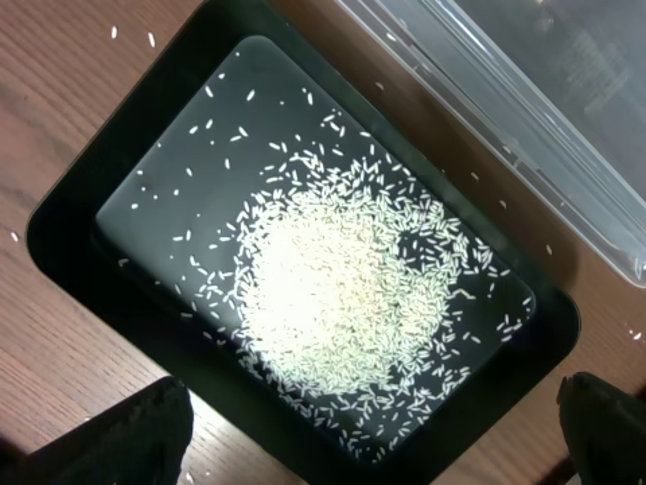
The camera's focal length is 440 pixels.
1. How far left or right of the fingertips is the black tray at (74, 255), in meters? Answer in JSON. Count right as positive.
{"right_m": -0.177}
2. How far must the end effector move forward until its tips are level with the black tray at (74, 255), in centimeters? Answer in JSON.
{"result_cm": 15.8}
